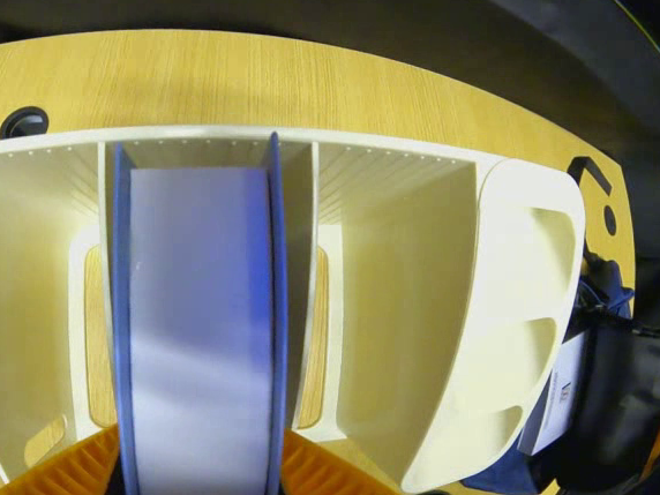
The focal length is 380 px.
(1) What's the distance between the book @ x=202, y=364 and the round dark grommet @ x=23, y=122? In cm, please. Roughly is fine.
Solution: 33 cm
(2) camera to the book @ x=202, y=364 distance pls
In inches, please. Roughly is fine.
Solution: 4 in
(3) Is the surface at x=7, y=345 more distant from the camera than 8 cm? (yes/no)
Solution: Yes
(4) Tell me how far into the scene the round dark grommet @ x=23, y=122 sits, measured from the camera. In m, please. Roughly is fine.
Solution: 0.24 m
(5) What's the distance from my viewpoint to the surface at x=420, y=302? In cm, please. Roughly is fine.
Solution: 21 cm
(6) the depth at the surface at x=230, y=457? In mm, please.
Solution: 89 mm
